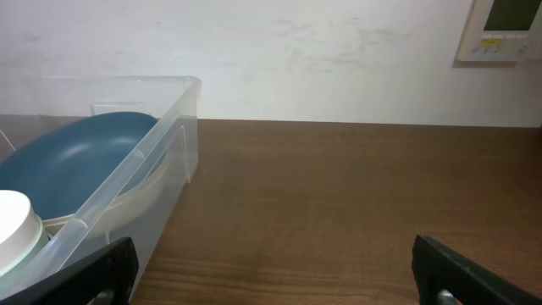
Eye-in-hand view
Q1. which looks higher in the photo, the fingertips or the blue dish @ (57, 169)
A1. The blue dish @ (57, 169).

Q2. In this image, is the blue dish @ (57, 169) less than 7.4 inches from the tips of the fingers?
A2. No.

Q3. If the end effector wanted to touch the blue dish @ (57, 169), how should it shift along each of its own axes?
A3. Left 11.5 inches, down 4.2 inches, forward 10.1 inches.

